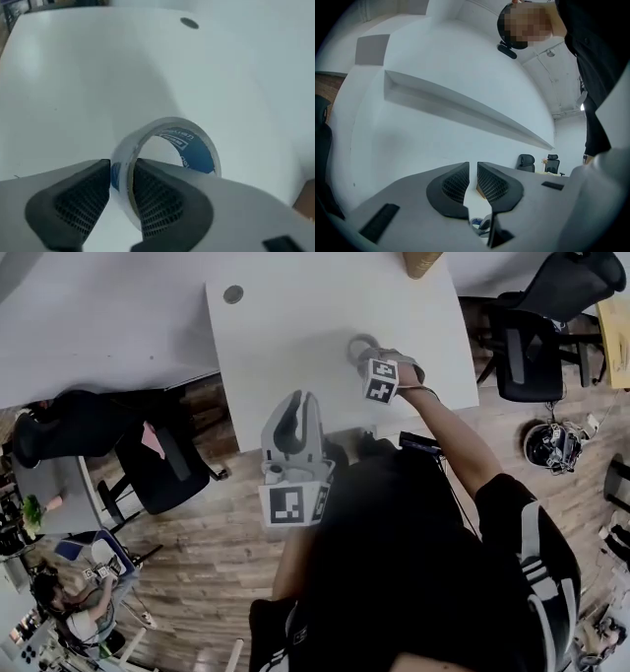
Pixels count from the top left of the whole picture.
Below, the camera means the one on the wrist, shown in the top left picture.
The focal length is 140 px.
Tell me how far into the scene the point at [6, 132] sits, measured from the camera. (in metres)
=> ~0.145 m
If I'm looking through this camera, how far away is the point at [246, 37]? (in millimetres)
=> ~328 mm
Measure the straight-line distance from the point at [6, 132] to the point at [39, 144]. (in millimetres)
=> ~66 mm
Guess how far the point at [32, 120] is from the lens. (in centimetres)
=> ~16.7 cm
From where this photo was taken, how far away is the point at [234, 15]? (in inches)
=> ~12.5 in
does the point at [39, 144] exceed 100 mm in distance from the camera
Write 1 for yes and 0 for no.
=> 1
